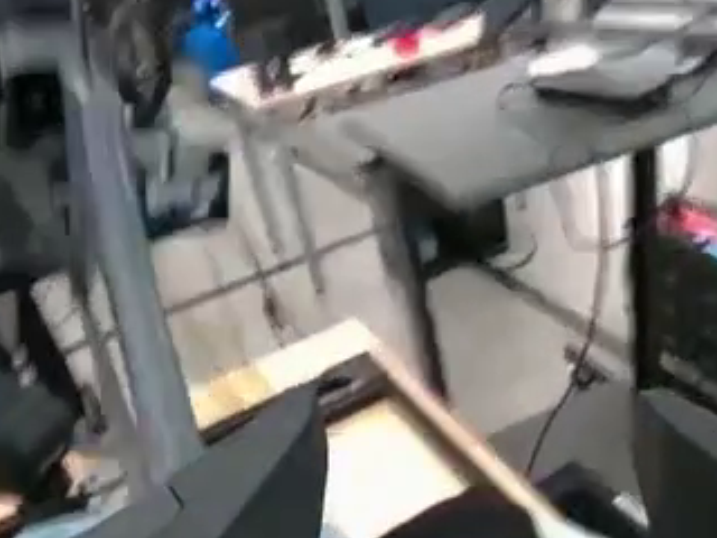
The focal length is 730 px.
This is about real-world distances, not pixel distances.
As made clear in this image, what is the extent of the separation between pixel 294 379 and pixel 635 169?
0.841 m

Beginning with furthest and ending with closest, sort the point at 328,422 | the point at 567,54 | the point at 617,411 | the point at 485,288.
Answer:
the point at 485,288 → the point at 617,411 → the point at 567,54 → the point at 328,422

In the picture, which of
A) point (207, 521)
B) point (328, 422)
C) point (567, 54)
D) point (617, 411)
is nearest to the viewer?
point (207, 521)

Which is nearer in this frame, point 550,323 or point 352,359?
point 352,359

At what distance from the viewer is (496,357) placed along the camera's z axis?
7.074ft

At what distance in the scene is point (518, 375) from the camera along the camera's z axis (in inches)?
80.82

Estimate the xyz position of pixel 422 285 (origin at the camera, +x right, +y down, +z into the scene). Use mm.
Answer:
(118, 31, 1298)

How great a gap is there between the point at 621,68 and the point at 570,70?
3.06 inches

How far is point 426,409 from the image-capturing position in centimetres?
78.2

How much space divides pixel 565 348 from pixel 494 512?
1603mm

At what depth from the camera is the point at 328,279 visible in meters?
2.875

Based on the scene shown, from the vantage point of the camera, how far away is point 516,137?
38.40 inches

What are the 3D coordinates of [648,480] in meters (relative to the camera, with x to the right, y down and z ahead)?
(0.040, 0.029, 0.096)

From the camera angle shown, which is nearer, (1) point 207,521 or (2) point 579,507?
(1) point 207,521

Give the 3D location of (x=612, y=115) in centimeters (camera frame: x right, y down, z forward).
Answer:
(34.9, -20.9, 96.8)

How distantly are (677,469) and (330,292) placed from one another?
2.678 m

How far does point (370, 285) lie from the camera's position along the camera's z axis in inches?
108.29

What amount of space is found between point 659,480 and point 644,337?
1578mm

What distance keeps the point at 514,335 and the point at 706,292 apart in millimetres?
644

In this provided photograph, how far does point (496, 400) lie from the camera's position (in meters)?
1.986

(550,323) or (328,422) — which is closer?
(328,422)

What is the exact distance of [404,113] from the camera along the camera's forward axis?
116.9 cm

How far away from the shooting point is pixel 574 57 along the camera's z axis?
1.147 m
